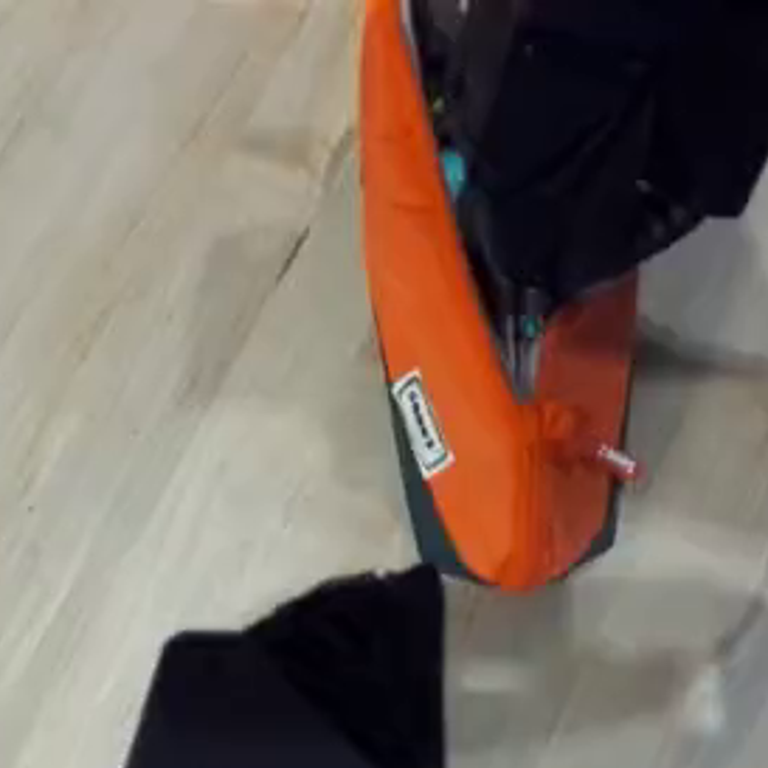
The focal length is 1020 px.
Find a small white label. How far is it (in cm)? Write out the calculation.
Position in the image: (434, 454)
Edges: (402, 377), (439, 471)
Apparent span = √((439 − 402)² + (471 − 377)²) = 101 px
True span ≈ 3.7 cm
Distance from the camera = focal length × true span / apparent span = 1020 × 3.7 / 101 = 37.4 cm
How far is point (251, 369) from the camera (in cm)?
42.6
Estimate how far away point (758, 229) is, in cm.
43.1
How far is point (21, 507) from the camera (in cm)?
41.9
